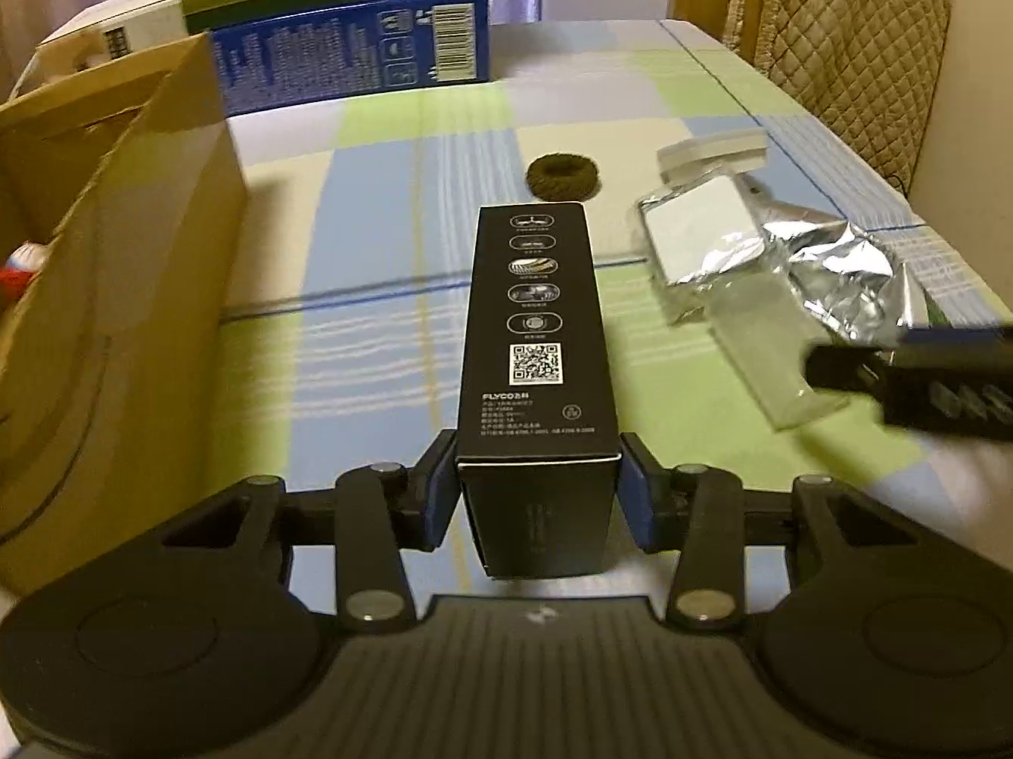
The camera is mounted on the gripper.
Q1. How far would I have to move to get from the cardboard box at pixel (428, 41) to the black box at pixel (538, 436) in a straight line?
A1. The distance is about 0.438 meters.

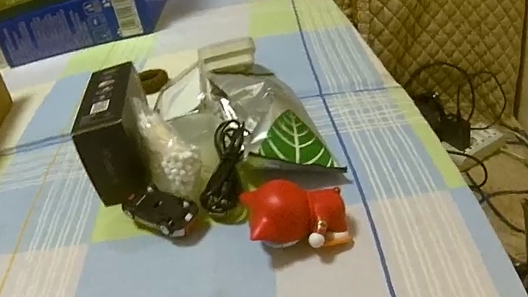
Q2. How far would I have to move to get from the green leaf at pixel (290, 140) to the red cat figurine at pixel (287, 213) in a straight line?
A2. The distance is about 0.088 meters.

